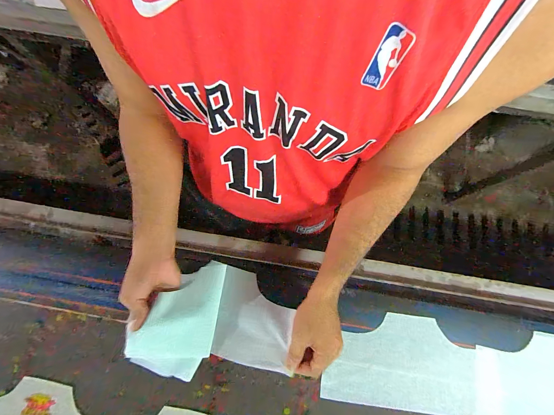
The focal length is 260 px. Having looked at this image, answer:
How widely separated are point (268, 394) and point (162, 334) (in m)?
0.212

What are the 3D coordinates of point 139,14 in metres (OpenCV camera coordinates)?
(-0.106, -0.149, 0.204)

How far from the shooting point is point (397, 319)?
49.4 cm

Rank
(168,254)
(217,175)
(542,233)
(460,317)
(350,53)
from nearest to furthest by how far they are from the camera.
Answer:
(350,53)
(217,175)
(168,254)
(460,317)
(542,233)

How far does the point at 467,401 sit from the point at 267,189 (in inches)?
19.22

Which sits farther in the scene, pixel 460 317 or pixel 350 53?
pixel 460 317

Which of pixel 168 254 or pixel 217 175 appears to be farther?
pixel 168 254

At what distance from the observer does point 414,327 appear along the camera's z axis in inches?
19.29

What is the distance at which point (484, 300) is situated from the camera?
0.510 metres

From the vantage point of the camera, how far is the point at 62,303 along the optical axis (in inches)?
19.47

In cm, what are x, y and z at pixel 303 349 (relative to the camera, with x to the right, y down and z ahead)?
(4.1, 21.9, 40.6)

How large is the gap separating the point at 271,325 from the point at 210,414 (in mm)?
181

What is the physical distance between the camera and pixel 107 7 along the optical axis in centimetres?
20.7

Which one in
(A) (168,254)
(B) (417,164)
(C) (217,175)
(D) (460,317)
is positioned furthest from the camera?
(D) (460,317)

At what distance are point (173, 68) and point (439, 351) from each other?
59.3cm

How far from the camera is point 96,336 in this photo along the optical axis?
0.490 m

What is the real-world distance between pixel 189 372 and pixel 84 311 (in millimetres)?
239

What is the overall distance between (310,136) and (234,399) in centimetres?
46.4

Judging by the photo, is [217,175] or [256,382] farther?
[256,382]

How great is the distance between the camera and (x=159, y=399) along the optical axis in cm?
46.1

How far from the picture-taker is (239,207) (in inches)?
18.87

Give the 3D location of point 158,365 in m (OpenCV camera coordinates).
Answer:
(-0.192, 0.258, 0.430)

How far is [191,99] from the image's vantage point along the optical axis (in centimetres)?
26.5
